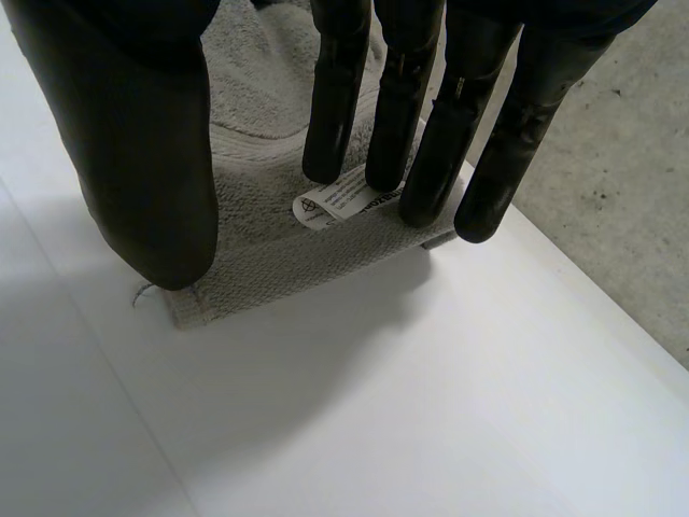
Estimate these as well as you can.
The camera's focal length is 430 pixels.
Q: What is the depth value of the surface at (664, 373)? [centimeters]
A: I'd estimate 40.7 centimeters.
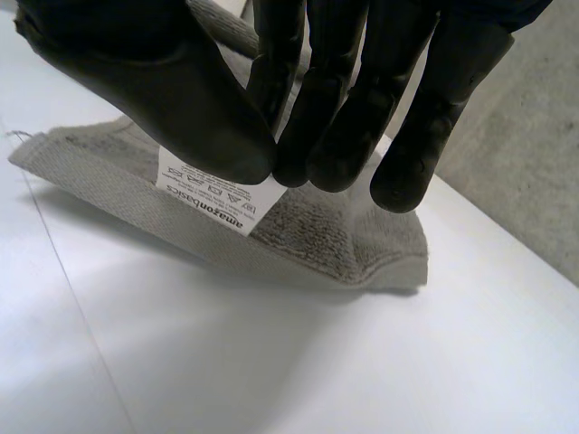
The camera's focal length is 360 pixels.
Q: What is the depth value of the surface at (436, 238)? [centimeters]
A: I'd estimate 40.1 centimeters.
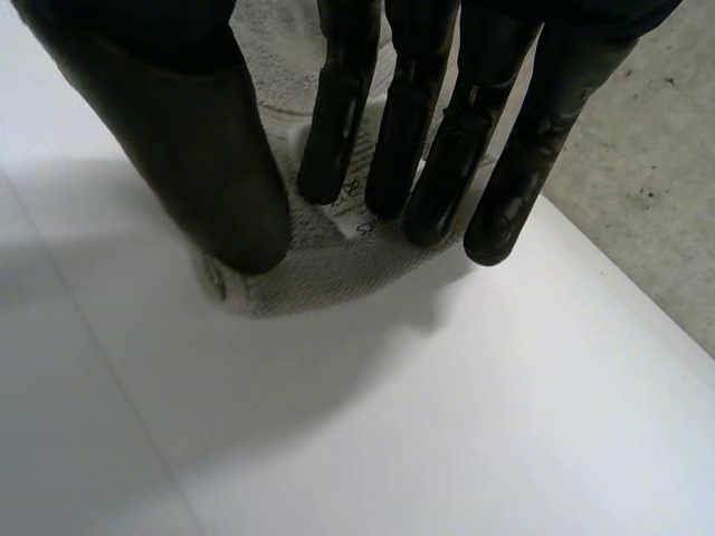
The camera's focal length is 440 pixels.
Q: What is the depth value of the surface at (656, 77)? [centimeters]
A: I'd estimate 46.2 centimeters.
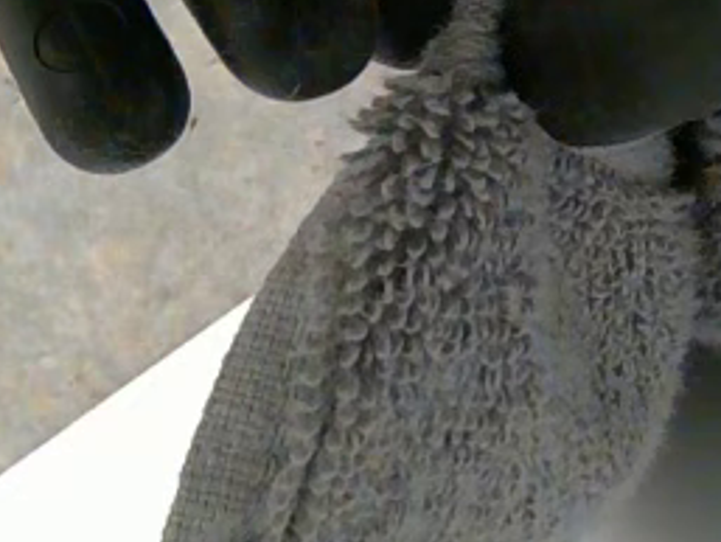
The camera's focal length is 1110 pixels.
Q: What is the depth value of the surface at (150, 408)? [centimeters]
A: I'd estimate 58.2 centimeters.
